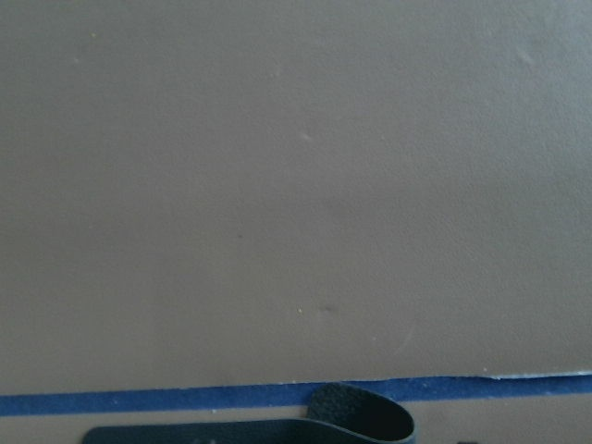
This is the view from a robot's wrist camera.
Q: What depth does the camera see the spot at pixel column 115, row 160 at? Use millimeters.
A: 187 millimeters
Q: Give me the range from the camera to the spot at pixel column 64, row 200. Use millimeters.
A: 190 millimeters
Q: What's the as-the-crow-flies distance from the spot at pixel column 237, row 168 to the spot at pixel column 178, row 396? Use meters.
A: 0.103 meters
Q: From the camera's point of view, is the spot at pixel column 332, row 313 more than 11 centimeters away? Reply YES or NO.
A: YES
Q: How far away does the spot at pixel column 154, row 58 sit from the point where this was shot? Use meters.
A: 0.183 meters
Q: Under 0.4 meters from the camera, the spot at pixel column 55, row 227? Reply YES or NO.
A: YES
